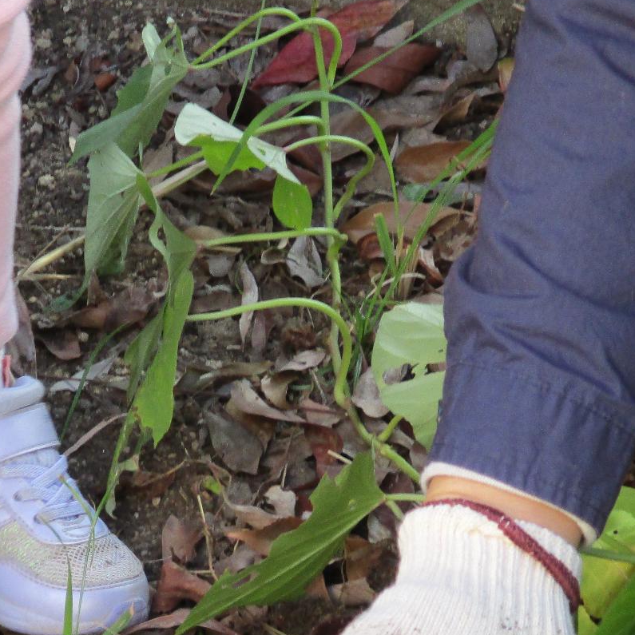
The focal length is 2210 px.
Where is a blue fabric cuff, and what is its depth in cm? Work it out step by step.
Location: (538, 435)
Opposite edges: (444, 400), (626, 467)
Span in pixels = √((626 − 444)² + (467 − 400)²) = 194 px
Actual span ≈ 9.1 cm
Distance from the camera = focal length × actual span / span in pixels = 2210 × 9.1 / 194 = 103.7 cm
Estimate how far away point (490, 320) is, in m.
1.040
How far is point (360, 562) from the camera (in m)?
1.287
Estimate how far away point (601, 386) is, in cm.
103.2
